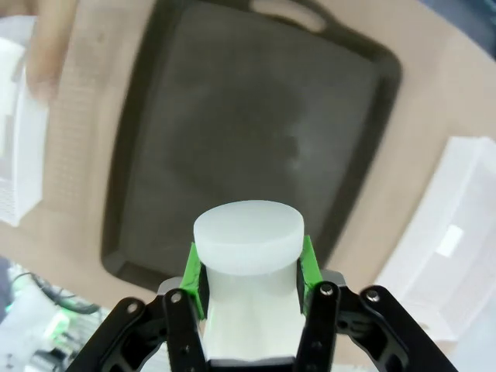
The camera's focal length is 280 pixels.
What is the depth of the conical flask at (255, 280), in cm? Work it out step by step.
True span ≈ 4.1 cm
Opposite edges: (208, 281), (295, 280)
Span in pixels = √((295 − 208)² + (281 − 280)²) = 87 px
Distance = focal length × true span / span in pixels = 280 × 4.1 / 87 = 13.2 cm
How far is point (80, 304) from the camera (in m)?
0.573
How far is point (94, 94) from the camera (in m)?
0.300
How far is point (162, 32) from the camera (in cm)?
27.7
